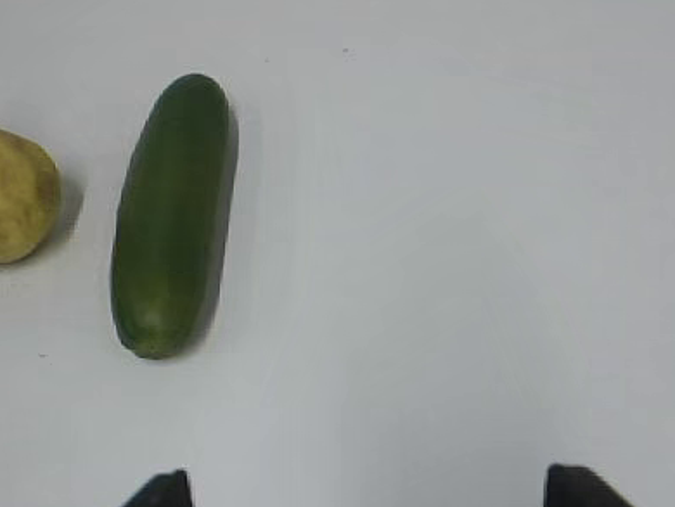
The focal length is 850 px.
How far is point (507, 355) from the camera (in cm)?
38.6
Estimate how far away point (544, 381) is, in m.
0.378
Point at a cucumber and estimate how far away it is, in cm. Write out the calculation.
Position in the image: (172, 198)
Edge pixels: (118, 209), (221, 222)
Span in pixels = √((221 − 118)² + (222 − 209)²) = 104 px
Actual span ≈ 4.7 cm
Distance from the camera = focal length × actual span / span in pixels = 850 × 4.7 / 104 = 38.4 cm
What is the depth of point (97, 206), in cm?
44.7
